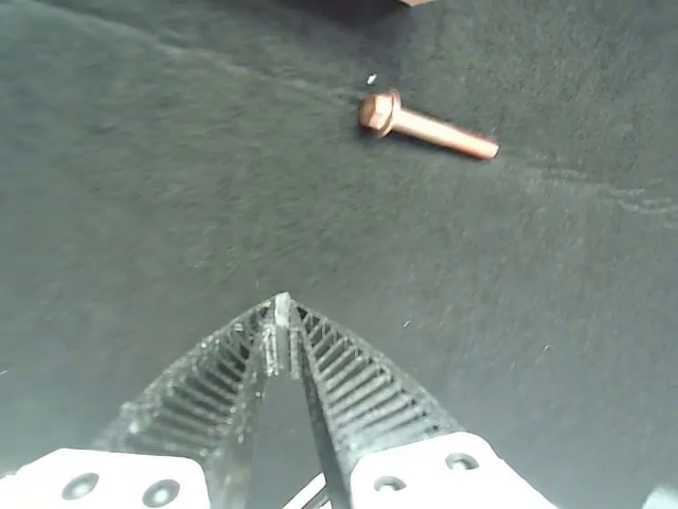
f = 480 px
Q: distance from camera to pixel <360, 260>?
[1] 6 inches [2] 3 inches [3] 2 inches [4] 9 inches
A: 4
Q: I need to know: is pixel <162, 58> over 4 inches from the camera?
[1] No [2] Yes
A: 2
Q: camera to pixel <239, 268> distance pls
[1] 5 inches [2] 9 inches
A: 2
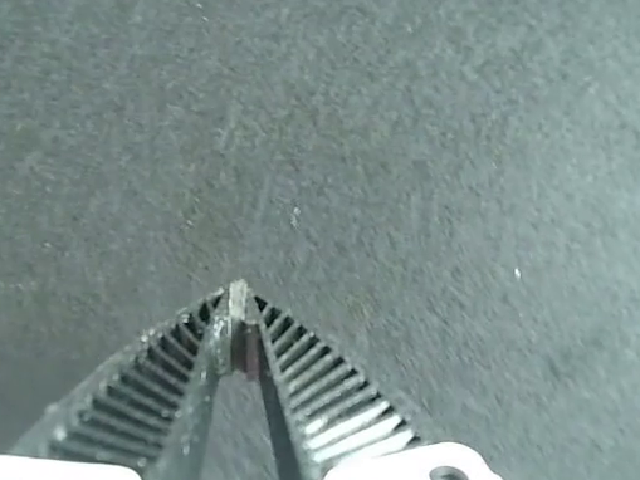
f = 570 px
Q: distance from camera to pixel <167, 68>?
[1] 6 inches [2] 10 inches
A: 1
Q: I need to know: is pixel <558, 101> over 3 inches from the camera?
[1] Yes [2] No
A: 1
Q: camera to pixel <88, 270> distance pls
[1] 3 inches [2] 6 inches
A: 2
